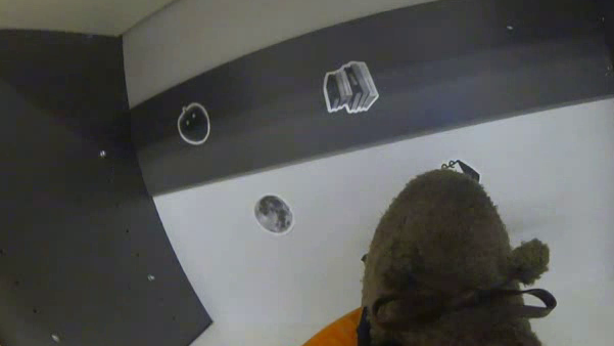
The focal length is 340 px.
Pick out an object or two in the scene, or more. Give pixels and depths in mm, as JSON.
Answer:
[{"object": "bow", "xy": [444, 306], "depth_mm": 100}]

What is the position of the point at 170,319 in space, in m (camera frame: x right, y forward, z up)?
(-0.178, 0.336, -0.198)

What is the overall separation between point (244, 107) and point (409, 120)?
0.157 meters

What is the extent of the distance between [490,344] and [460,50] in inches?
9.63

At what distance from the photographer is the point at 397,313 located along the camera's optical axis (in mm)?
103

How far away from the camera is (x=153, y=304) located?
1.066ft

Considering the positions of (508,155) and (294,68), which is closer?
(508,155)

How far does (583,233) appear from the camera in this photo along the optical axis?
0.214 meters

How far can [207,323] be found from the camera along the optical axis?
38.9 centimetres

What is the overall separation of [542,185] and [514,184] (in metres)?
0.028

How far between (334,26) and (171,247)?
34.1cm

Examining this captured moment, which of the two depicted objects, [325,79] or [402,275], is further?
[325,79]

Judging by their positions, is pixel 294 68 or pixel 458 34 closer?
pixel 458 34

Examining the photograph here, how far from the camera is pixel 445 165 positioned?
25.3 centimetres

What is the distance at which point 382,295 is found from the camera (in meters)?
0.113

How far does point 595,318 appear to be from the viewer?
0.175 metres

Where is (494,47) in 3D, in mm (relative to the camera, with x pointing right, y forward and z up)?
(151, 218, 121)

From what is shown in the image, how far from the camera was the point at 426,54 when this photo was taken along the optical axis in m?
0.241
